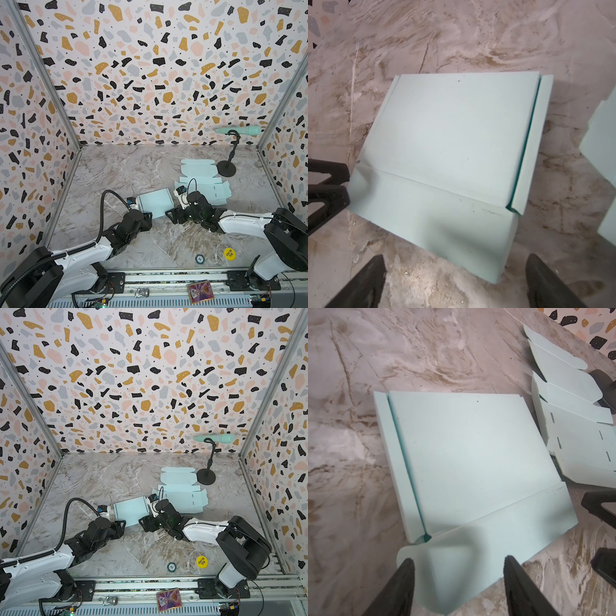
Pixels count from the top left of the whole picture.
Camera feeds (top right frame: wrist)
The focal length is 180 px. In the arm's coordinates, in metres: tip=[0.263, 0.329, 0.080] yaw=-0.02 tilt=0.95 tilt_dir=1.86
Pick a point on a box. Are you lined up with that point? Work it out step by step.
Box: at (452, 146)
Going straight down, the gripper lands at: (466, 261)
Error right in the picture ≈ -0.006 m
Error up in the picture ≈ 0.073 m
Picture right, in the arm's axes = (cos(yaw), sin(yaw)) = (cos(-0.02), sin(-0.02)) = (1.000, -0.020)
Picture up, in the arm's axes = (-sin(yaw), cos(yaw)) = (0.020, 1.000)
Move = error right × picture right + error up × picture up = -0.006 × (1.000, -0.020) + 0.073 × (0.020, 1.000) = (-0.005, 0.073) m
New position = tip + move = (0.263, 0.329) + (-0.005, 0.073) = (0.258, 0.402) m
Length of the move = √((-0.005)² + 0.073²) = 0.073 m
Lined up (within 0.02 m)? 0.073 ≥ 0.02, so no
